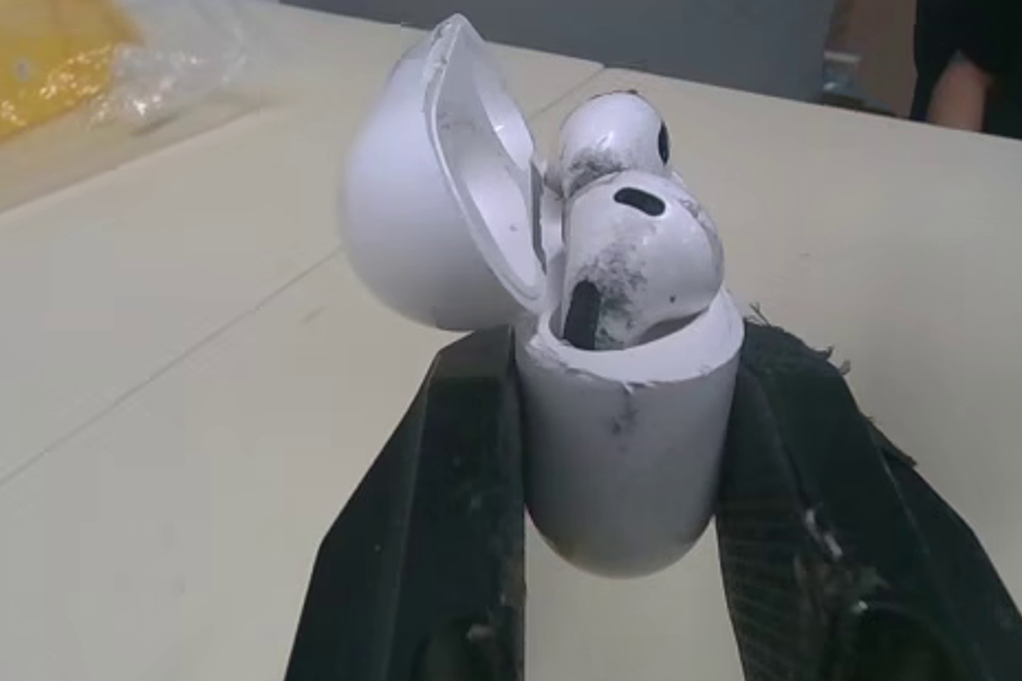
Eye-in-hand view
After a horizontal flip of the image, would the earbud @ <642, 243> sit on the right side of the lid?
No.

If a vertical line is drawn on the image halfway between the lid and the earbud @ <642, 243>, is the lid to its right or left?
Left.

